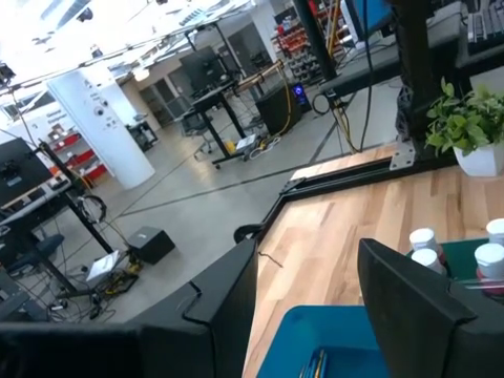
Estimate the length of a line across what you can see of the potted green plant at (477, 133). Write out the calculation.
Actual size ~ 15.6 cm
Edges: (475, 176), (481, 86)
Apparent size = sqrt((481 - 475)**2 + (176 - 86)**2) = 90 px
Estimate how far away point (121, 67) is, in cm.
543.0
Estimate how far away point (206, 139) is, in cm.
574.7
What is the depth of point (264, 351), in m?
0.494
